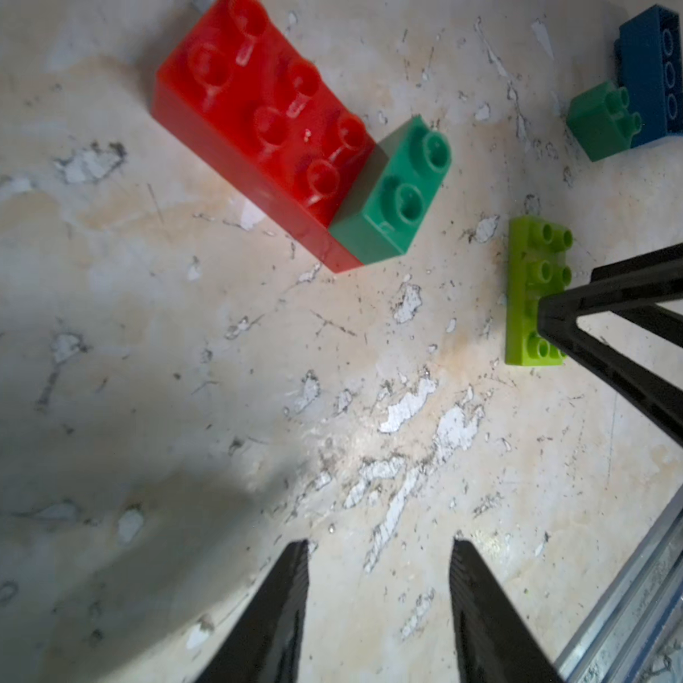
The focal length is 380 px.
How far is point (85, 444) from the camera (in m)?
0.09
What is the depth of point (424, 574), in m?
0.15
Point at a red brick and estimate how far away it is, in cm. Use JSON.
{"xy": [259, 118], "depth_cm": 9.2}
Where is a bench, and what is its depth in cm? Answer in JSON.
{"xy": [94, 354], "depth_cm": 9.4}
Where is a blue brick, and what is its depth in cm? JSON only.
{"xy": [652, 78], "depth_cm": 21.9}
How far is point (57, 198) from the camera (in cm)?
8.9
